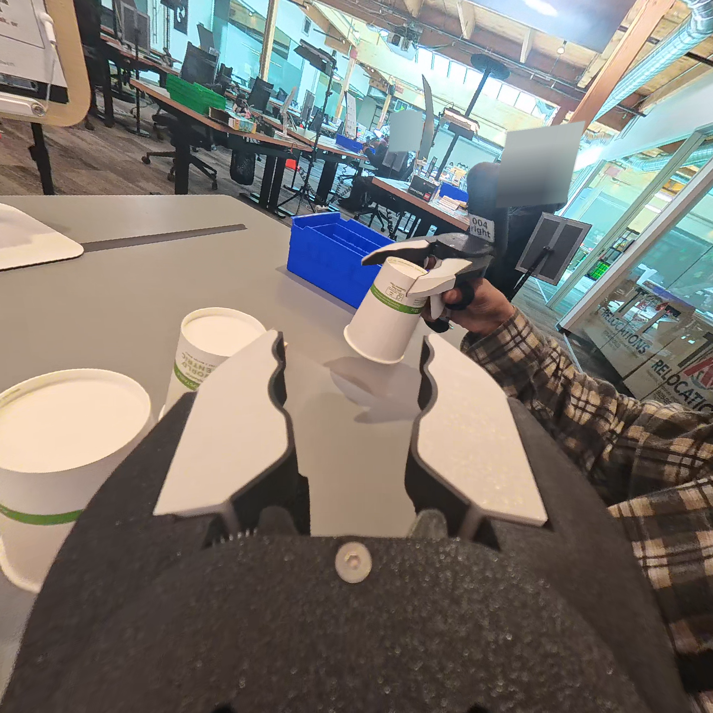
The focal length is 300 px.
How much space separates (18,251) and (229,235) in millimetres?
335

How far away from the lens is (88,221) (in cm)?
48.0

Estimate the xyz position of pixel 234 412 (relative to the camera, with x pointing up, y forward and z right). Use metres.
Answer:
(-0.015, 0.082, -0.034)

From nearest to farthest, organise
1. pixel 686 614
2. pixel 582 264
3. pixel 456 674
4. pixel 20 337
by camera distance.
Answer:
pixel 456 674 → pixel 686 614 → pixel 20 337 → pixel 582 264

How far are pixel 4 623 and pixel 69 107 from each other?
0.508 metres

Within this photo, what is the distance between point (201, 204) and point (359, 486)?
29.22 inches

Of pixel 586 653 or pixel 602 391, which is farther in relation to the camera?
pixel 602 391

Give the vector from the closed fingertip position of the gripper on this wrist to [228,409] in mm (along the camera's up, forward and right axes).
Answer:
(-25, -60, -35)

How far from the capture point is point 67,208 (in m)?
0.483

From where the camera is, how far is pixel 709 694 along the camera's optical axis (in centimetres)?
18.9

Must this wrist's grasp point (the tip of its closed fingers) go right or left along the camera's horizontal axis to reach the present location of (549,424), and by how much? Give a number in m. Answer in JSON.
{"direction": "right", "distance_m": 0.260}

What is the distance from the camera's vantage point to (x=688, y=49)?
2.710m

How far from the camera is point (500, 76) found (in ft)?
9.273

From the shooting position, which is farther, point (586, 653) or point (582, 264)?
point (582, 264)

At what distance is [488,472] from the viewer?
0.068 metres

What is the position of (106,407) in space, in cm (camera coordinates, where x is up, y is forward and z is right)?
(-2.7, 15.6, -13.0)

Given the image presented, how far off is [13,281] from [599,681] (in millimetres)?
521

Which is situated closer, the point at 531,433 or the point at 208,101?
the point at 531,433

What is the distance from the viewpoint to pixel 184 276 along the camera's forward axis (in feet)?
1.510

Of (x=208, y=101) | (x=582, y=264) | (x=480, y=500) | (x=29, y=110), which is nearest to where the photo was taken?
(x=480, y=500)

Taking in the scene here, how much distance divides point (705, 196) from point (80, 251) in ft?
14.986

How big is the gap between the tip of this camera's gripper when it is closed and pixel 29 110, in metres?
0.459

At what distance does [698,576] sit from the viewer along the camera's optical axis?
233mm

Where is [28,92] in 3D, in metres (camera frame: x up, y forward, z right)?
(0.283, 0.321, -0.353)

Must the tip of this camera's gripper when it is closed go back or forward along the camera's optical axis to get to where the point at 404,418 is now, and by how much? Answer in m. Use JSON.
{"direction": "forward", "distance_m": 0.258}

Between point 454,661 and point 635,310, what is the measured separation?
13.466ft

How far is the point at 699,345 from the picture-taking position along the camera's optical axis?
2.183 meters
